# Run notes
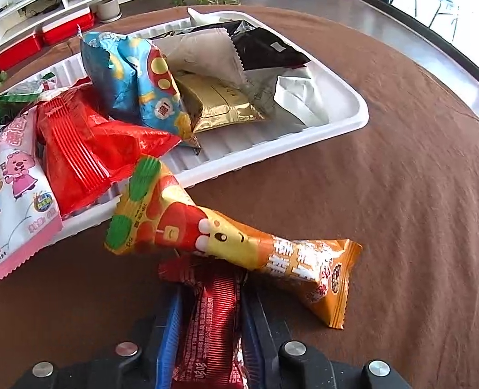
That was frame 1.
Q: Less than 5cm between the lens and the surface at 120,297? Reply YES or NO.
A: NO
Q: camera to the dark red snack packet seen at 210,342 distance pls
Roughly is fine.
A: 9cm
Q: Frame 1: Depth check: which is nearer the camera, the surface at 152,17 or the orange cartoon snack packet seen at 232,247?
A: the orange cartoon snack packet seen at 232,247
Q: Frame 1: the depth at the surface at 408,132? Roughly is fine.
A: 16cm
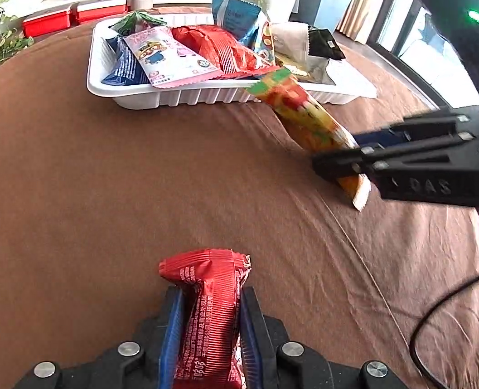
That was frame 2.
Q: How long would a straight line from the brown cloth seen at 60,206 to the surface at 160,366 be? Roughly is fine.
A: 9cm
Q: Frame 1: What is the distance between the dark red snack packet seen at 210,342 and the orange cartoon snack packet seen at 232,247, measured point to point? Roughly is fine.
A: 3cm
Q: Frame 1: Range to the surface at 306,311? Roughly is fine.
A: 11cm
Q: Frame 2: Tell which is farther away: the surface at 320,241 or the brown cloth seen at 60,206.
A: the surface at 320,241
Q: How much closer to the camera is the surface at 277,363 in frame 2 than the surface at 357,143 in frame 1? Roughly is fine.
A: 8cm
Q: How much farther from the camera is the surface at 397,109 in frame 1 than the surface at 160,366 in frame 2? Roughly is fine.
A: 11cm
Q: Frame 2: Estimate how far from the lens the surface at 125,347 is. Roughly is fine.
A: 7cm
